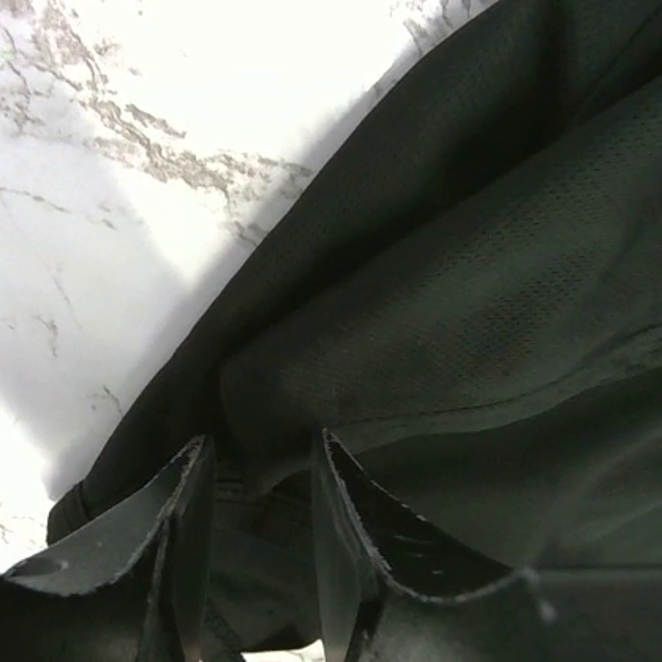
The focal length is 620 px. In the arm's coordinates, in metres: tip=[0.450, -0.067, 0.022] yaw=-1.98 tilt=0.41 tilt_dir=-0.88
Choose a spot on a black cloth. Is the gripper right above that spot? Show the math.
Black cloth: pixel (509, 294)
Spot straight below the gripper: (261, 446)
Error right in the image ≈ 0.050 m
Error up in the image ≈ 0.041 m
Image right, in the arm's axes = (cos(yaw), sin(yaw)) = (cos(-1.98), sin(-1.98)) = (-0.398, -0.917)
Image up, in the arm's axes = (-sin(yaw), cos(yaw)) = (0.917, -0.398)
Move = error right × image right + error up × image up = 0.050 × (-0.398, -0.917) + 0.041 × (0.917, -0.398) = (0.018, -0.062) m
Target = tip + move = (0.450, -0.067) + (0.018, -0.062) = (0.468, -0.129) m
Length of the move = √(0.018² + (-0.062)²) = 0.065 m
Lined up (within 0.02 m)? 0.065 ≥ 0.02, so no
